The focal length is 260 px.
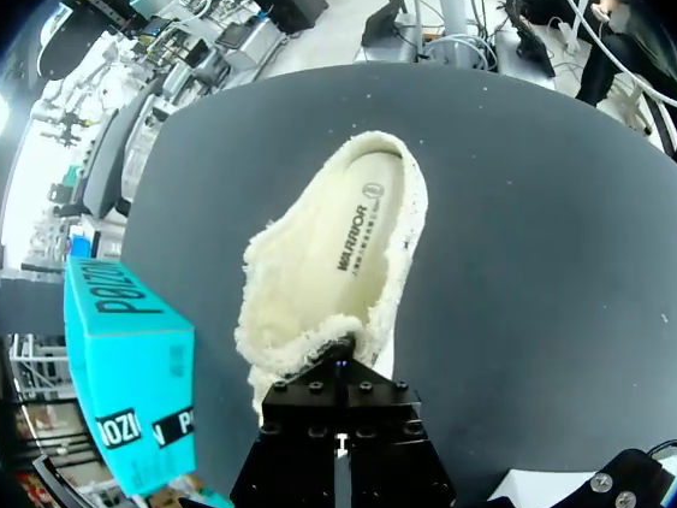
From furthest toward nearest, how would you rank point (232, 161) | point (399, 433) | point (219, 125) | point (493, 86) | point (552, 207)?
point (219, 125) → point (232, 161) → point (493, 86) → point (552, 207) → point (399, 433)

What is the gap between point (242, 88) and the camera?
34.0 cm

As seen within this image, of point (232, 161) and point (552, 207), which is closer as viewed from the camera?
point (552, 207)

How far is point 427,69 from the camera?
8.46 inches

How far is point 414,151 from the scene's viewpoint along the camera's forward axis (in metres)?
0.208

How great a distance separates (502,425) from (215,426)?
332mm

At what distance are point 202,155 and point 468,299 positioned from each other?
0.403 metres

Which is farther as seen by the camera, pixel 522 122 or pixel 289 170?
pixel 289 170

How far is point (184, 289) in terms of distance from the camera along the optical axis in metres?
0.305

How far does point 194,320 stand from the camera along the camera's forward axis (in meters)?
0.288

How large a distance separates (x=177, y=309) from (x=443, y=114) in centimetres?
40.7

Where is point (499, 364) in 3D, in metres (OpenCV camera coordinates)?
(0.124, 0.082, 0.153)

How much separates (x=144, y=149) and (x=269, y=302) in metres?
3.221

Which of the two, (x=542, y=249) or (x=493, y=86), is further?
(x=493, y=86)

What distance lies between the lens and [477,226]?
0.177m

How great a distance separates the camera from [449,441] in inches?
6.05

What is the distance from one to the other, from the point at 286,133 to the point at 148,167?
1.404 feet

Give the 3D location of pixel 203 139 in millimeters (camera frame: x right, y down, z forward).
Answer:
(-224, -195, 351)

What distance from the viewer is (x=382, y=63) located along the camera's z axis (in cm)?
23.8

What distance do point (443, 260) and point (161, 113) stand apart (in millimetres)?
1377

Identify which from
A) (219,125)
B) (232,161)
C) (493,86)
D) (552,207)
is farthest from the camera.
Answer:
(219,125)

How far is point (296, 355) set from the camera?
110 millimetres

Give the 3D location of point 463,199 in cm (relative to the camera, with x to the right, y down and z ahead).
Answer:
(10.0, -4.5, 18.5)
